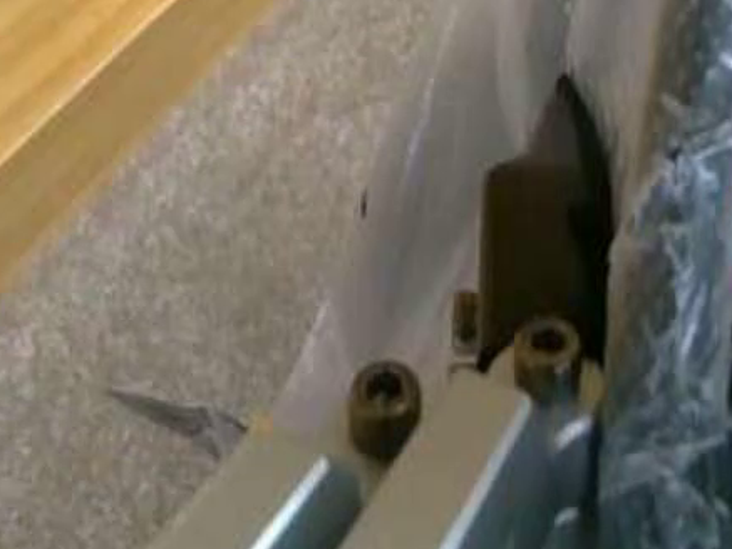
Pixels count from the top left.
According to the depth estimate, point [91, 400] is 43.6 cm from the camera.
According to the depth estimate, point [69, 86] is 37.7 cm from the camera.
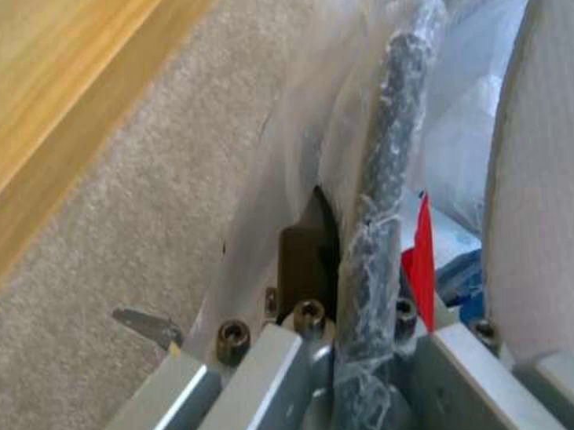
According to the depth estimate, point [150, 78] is 49.2 cm from the camera.
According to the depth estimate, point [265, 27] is 58.5 cm from the camera.
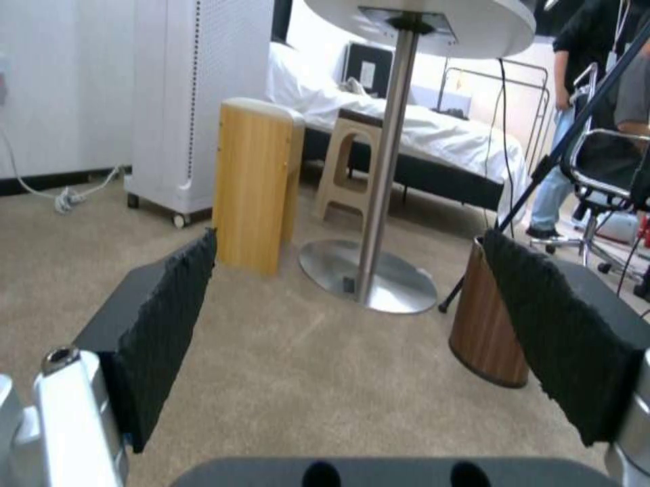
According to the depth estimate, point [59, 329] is 76.0 cm from the camera.
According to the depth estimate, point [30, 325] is 75.3 cm from the camera.
